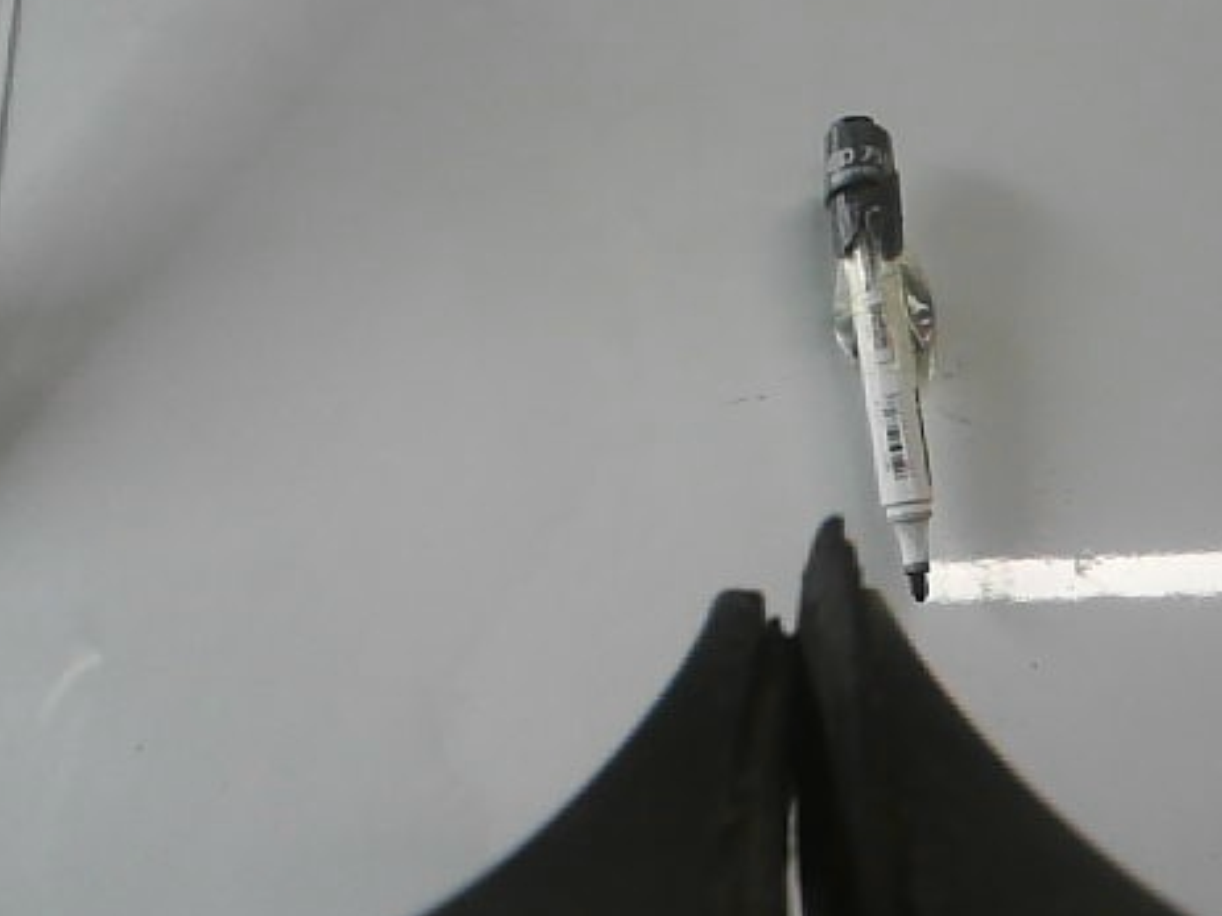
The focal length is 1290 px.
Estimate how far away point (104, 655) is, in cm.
36.3
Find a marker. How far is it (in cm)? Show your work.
Position in the image: (882, 392)
Edges: (834, 125), (931, 500)
Apparent size = sqrt((931 - 834)**2 + (500 - 125)**2) = 387 px
True size ~ 10.9 cm
Depth = focal length * true size / apparent size = 1290 * 10.9 / 387 = 36.3 cm
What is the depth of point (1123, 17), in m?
0.40
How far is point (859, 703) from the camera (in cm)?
9.4
